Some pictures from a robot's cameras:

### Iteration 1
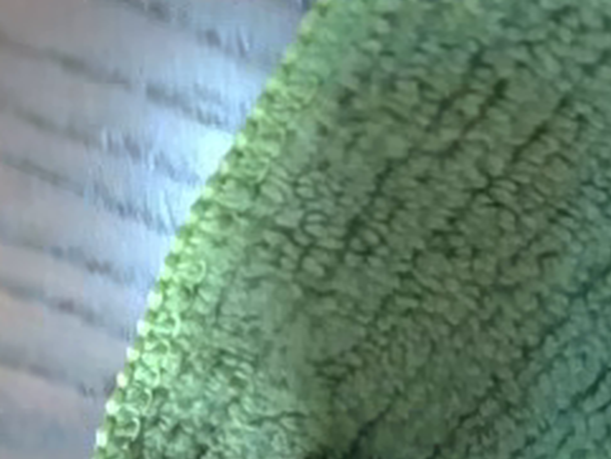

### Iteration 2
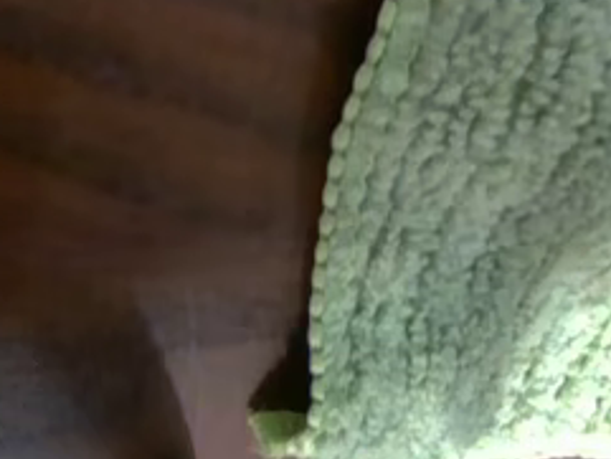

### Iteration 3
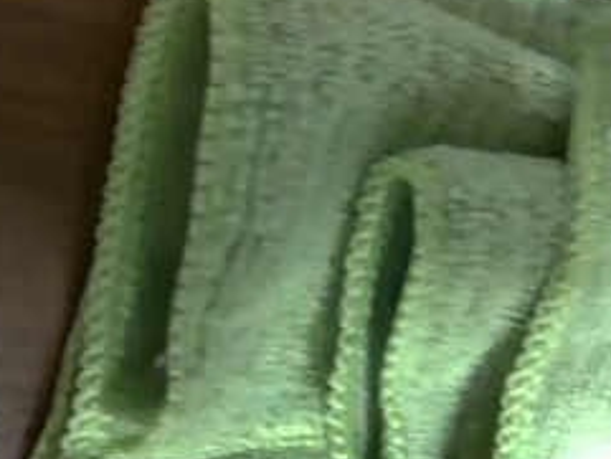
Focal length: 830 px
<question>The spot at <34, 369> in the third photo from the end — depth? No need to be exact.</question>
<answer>About 10cm.</answer>
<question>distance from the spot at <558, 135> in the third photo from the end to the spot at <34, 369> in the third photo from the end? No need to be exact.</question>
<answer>About 7cm.</answer>
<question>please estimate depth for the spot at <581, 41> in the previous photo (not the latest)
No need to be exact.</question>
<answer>About 8cm.</answer>
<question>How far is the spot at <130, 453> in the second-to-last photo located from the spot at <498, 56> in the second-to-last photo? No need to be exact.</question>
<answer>About 6cm.</answer>
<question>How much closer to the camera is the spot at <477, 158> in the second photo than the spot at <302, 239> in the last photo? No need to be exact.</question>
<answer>3cm.</answer>
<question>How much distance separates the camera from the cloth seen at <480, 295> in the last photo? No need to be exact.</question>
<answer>About 12cm.</answer>
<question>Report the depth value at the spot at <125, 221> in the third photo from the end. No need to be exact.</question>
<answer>About 9cm.</answer>
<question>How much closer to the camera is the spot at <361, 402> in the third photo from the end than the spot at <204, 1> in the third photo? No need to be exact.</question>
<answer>2cm.</answer>
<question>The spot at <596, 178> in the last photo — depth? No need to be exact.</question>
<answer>About 12cm.</answer>
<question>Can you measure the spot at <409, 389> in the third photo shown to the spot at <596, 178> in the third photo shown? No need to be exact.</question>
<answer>About 4cm.</answer>
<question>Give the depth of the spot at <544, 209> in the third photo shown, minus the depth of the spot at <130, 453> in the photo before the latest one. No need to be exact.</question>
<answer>3cm.</answer>
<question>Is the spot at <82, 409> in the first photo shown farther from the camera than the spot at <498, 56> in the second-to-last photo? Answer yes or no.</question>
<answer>Yes.</answer>
